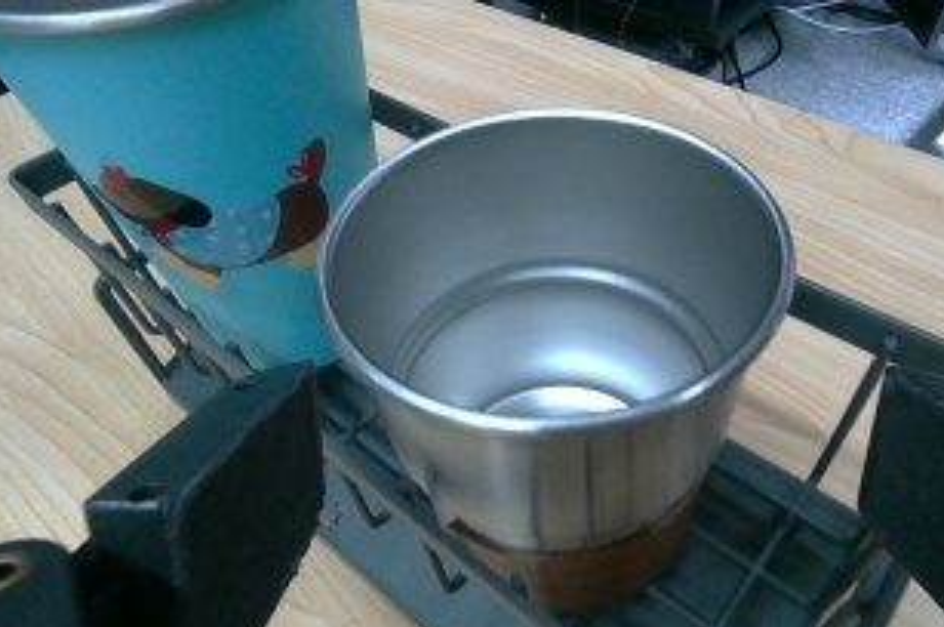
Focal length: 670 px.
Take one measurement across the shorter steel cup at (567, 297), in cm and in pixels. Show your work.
True size ≈ 9.2 cm
Endpoints: (465, 123), (683, 494)
Size in the image = √((683 - 465)² + (494 - 123)²) = 430 px
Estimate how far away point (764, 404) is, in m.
0.24
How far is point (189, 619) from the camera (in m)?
0.06
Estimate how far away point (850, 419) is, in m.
0.14
